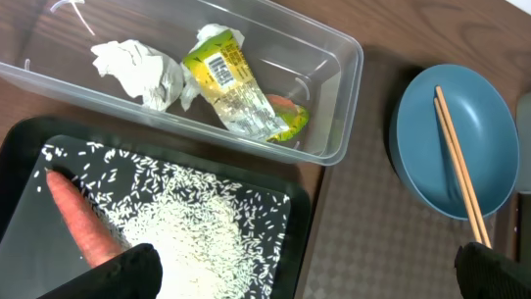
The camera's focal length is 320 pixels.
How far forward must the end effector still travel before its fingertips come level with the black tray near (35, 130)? 19.8 cm
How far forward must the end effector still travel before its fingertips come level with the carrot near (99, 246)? 14.0 cm
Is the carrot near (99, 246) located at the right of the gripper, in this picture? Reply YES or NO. NO
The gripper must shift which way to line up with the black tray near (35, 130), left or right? left
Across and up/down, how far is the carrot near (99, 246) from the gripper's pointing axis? 18.2 cm left, then 12.8 cm down
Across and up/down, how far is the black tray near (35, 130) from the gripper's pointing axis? 25.1 cm left, then 4.2 cm down
